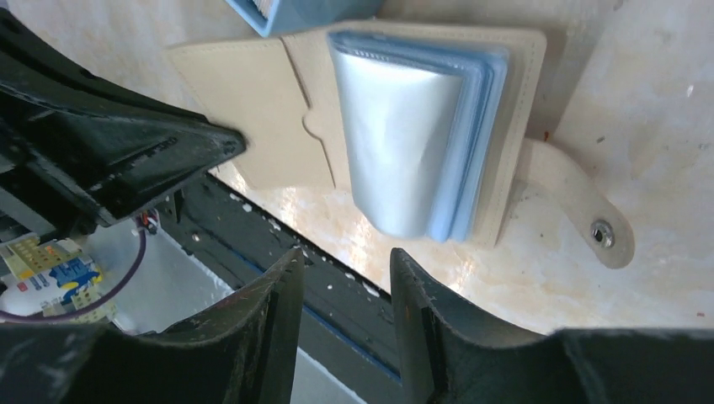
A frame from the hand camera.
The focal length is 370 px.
To be in line with the beige card holder seen at (261, 83), the fingertips should slide 4.3cm left.
The approach-axis offset between the TCP and the beige card holder seen at (261, 83) is 8.1cm.
